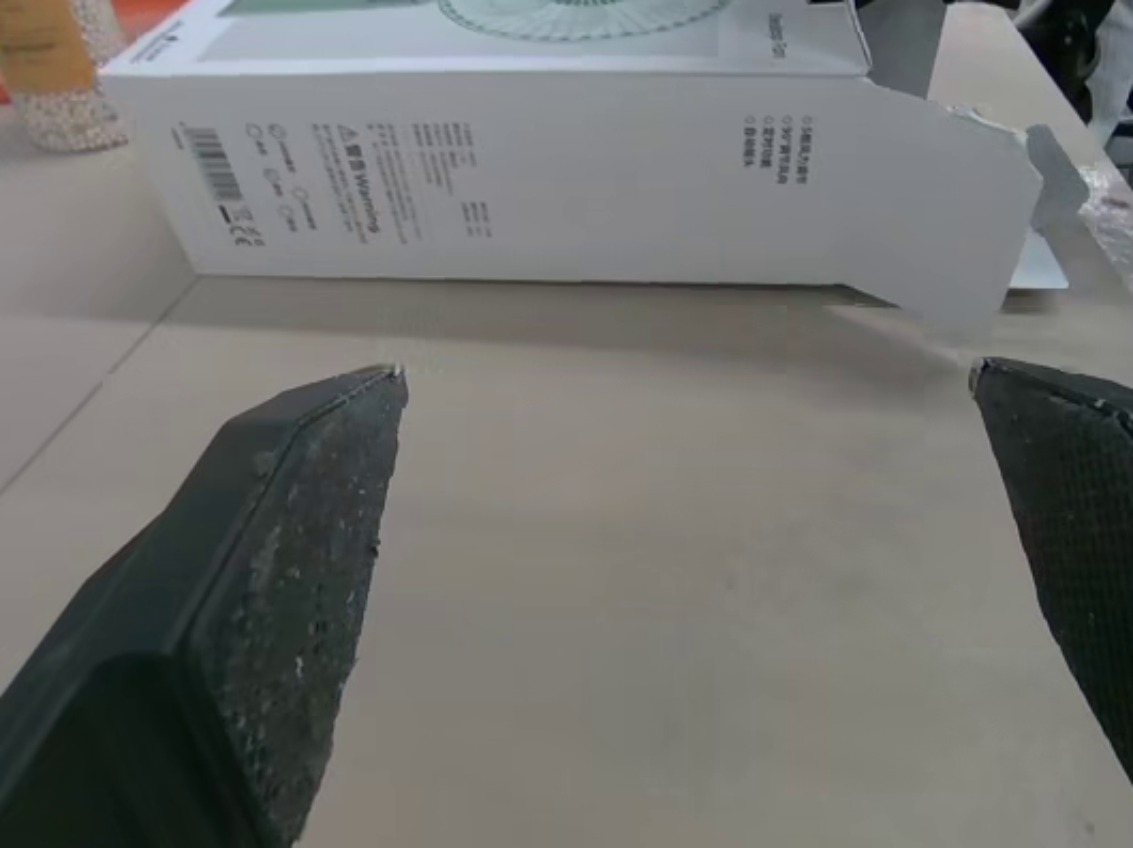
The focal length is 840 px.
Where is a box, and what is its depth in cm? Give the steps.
Pixel: (546, 107)
Endpoints: (101, 75), (1011, 135)
Span in pixels = √((1011 − 101)² + (135 − 75)²) = 912 px
Real span ≈ 28.1 cm
Depth = focal length × real span ÷ span in pixels = 840 × 28.1 ÷ 912 = 25.9 cm
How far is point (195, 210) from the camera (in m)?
0.290
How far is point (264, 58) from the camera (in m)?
0.267
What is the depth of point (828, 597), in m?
0.206
